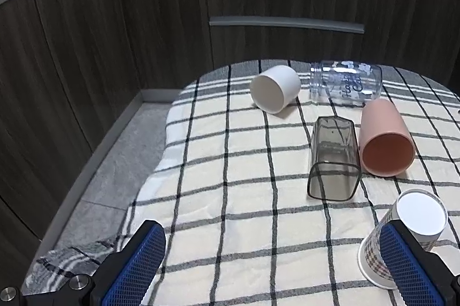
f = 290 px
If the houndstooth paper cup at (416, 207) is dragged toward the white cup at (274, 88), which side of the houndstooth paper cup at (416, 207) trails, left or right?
right
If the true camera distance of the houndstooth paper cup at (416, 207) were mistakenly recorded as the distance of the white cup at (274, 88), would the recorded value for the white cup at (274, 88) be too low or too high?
too low
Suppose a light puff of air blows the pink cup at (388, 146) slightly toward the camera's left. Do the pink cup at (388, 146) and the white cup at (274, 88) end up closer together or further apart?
closer together
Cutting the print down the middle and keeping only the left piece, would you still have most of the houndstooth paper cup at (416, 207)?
no
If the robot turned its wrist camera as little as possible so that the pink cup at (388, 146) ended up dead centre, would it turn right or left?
right
